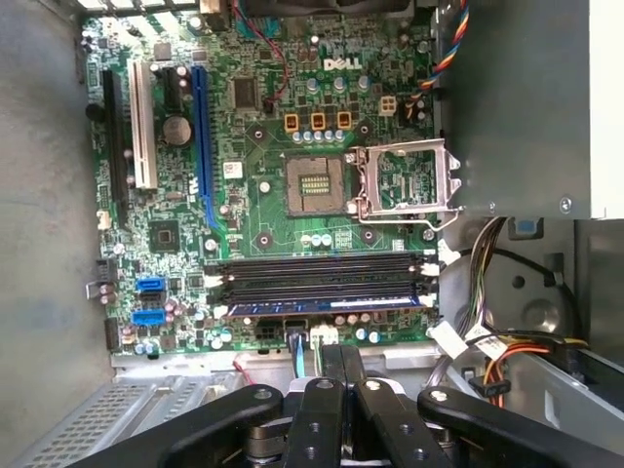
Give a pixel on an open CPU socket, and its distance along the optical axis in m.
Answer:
(321, 184), 0.275 m

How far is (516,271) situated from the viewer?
0.953 feet

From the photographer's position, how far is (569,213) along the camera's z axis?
0.15 meters

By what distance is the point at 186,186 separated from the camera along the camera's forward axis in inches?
10.89

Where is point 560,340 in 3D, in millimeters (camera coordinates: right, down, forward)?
(153, 64, 236)

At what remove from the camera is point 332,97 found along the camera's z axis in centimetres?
27.2

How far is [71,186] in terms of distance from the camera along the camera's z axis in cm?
25.7

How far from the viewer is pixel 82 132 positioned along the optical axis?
271 millimetres

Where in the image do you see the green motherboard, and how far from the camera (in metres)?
(262, 136), 0.274 metres

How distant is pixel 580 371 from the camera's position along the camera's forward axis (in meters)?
0.22

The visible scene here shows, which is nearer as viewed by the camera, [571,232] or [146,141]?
[146,141]

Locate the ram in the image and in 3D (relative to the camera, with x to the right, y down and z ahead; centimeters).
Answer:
[323, 306], at (0.7, 4.7, 26.4)

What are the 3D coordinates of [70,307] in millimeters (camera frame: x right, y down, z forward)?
(-158, 45, 249)

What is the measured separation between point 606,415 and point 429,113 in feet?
0.67

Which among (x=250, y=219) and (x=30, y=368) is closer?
(x=30, y=368)

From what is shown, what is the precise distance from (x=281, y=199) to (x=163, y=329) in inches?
5.10

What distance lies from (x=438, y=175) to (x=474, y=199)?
1.26 inches

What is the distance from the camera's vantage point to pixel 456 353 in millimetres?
255

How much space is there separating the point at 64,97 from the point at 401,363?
0.30m
